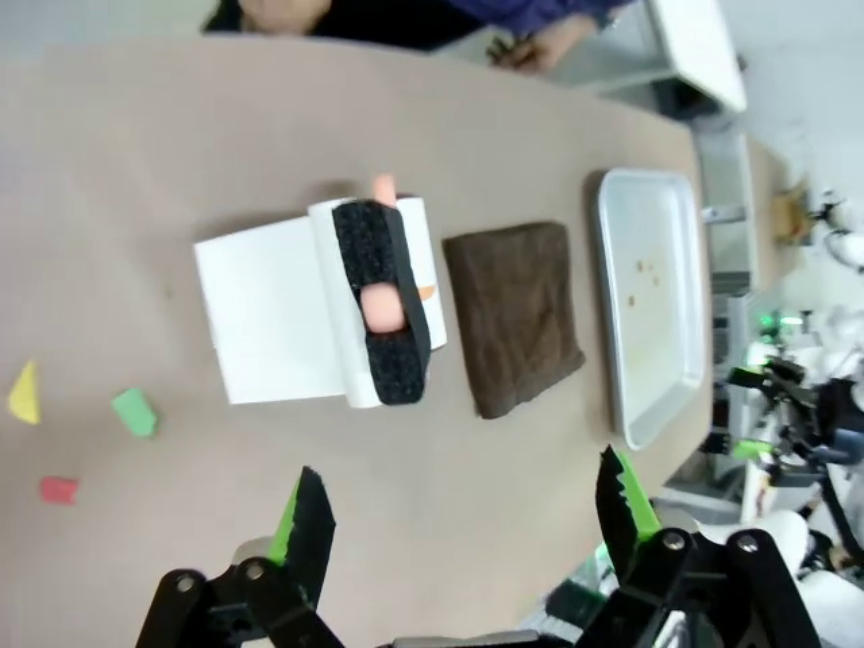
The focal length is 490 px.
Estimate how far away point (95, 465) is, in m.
0.231
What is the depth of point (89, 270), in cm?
22.5
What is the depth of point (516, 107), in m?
0.451
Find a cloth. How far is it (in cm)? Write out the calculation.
Location: (508, 273)
Edges: (503, 230), (534, 396)
Apparent size = sqrt((534 - 503)^2 + (396 - 230)^2) = 169 px
Actual size ≈ 16.2 cm
Depth = focal length * actual size / apparent size = 490 * 16.2 / 169 = 47.0 cm
